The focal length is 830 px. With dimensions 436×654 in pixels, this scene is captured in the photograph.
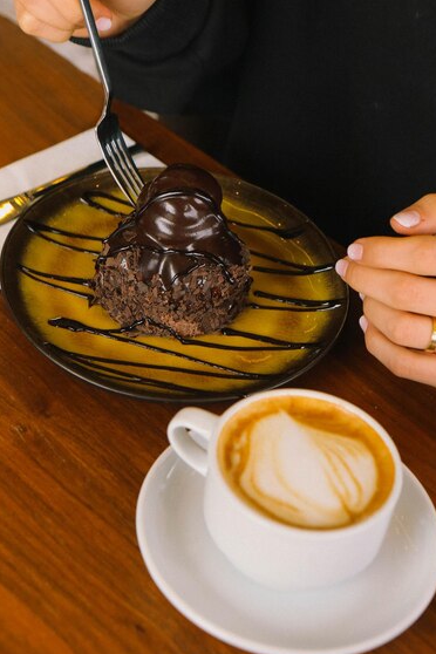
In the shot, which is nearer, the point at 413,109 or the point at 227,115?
the point at 413,109

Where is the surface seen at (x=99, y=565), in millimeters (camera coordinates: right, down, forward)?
(-92, 185, 643)

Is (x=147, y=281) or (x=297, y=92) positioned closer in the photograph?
(x=147, y=281)

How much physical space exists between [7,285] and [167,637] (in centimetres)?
40

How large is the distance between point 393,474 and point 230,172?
1.99ft

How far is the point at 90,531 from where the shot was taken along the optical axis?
669 millimetres

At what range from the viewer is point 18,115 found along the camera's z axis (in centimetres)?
113

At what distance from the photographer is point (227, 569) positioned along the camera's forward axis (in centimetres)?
61

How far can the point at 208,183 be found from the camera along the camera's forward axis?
862 millimetres

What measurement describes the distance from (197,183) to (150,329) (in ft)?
0.52

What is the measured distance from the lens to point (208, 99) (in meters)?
1.42

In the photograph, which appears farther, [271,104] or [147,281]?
[271,104]

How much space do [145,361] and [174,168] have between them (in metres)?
0.21

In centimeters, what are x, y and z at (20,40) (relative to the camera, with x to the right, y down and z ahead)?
(-30, -44, 127)

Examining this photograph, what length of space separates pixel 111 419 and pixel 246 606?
0.81ft

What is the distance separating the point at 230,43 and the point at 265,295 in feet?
1.81

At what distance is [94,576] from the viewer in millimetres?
635

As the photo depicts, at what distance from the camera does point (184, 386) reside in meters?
0.77

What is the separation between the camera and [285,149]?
132 cm

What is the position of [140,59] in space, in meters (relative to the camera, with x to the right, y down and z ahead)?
(-0.12, -0.40, 1.23)

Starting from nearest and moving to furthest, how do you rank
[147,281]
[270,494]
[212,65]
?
[270,494]
[147,281]
[212,65]

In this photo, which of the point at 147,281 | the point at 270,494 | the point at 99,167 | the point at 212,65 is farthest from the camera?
the point at 212,65

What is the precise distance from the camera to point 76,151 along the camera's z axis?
3.54 ft
